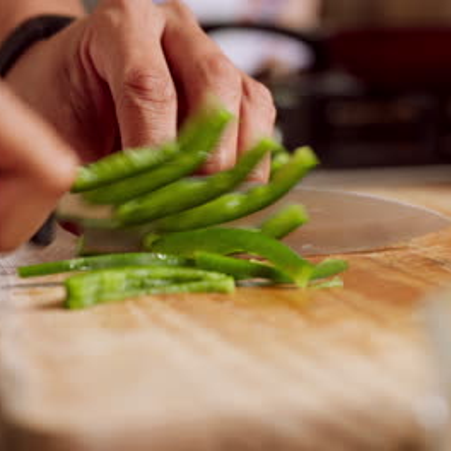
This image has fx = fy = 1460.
Seen from the camera, the knife lies at a depth of 51.2 cm.
In camera coordinates, the green pepper piece on counter at (105, 263) has a depth of 46.5 cm.
The z-distance from the camera to pixel (183, 257) is 47.4 cm.
From where the picture was taken, pixel (33, 147) is about 37.4 cm away.
From the viewpoint of this photo, the pile of pepper slices at (190, 221) is 49.2 cm away.
In the depth comparison of pixel (108, 188) and pixel (200, 77), the closer one is pixel (108, 188).
